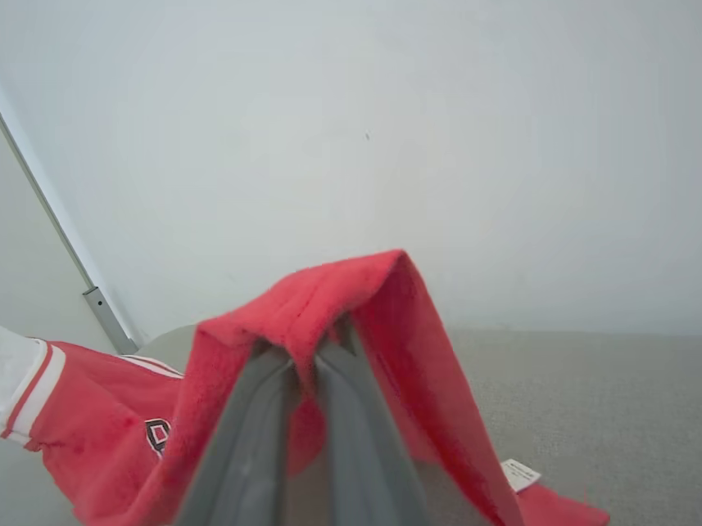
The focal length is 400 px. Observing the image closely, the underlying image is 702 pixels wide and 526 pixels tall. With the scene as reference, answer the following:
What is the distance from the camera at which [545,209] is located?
21.01 inches

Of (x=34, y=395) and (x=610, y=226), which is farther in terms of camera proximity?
(x=610, y=226)

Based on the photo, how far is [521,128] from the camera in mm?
503

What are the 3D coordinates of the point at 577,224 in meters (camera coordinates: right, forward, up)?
(0.287, 0.526, 0.049)

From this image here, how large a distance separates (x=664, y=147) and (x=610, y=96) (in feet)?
0.270

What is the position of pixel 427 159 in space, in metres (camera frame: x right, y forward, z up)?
(0.107, 0.566, 0.144)

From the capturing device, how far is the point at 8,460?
19.31 inches

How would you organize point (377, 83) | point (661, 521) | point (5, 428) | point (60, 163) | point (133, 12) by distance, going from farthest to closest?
point (60, 163) → point (133, 12) → point (377, 83) → point (661, 521) → point (5, 428)

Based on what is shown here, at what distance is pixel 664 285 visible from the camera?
0.518m

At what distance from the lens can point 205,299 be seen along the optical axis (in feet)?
3.021

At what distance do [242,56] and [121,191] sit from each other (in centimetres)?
47.2

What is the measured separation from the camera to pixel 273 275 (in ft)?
2.604

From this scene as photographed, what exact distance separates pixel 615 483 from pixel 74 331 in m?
1.182

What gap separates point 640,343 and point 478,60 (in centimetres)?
36.0

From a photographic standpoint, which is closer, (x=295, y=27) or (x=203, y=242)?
(x=295, y=27)

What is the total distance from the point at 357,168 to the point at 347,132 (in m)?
0.057

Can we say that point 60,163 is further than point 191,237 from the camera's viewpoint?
Yes

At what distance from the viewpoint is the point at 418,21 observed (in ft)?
1.621

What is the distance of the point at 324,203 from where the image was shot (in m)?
0.666

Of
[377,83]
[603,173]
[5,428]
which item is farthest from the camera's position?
[377,83]

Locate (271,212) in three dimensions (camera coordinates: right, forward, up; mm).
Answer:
(-144, 721, 93)

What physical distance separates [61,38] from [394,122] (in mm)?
723

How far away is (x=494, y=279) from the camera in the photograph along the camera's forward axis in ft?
1.989
